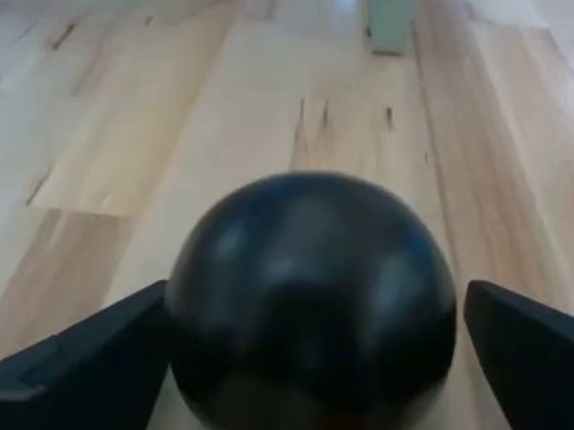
Q: For this image, is the spot at (403, 238) less than 2.2 inches away from the camera?
(A) Yes (B) No
A: (B) No
Q: Please report the distance between the lens and the spot at (357, 291).
(A) 2.9 inches (B) 1.0 inches (C) 2.0 inches (D) 1.4 inches
A: (A) 2.9 inches
Q: Depth reading at the spot at (51, 52)?
(A) 8.3 inches (B) 4.1 inches (C) 2.9 inches (D) 5.9 inches
A: (A) 8.3 inches
Q: If I'm looking through this camera, how far away is the spot at (561, 30)?
(A) 15.8 inches (B) 9.8 inches (C) 6.1 inches (D) 3.8 inches
A: (B) 9.8 inches
Q: Straight-line distance, the spot at (442, 74) to the spot at (51, 52)?
(A) 4.5 inches (B) 7.3 inches
A: (B) 7.3 inches
Q: Quick one: depth of the spot at (442, 74)?
(A) 8.3 inches (B) 3.8 inches
A: (A) 8.3 inches
Q: What distance is the spot at (243, 168) from the camera at?
(A) 6.3 inches (B) 3.9 inches
A: (A) 6.3 inches
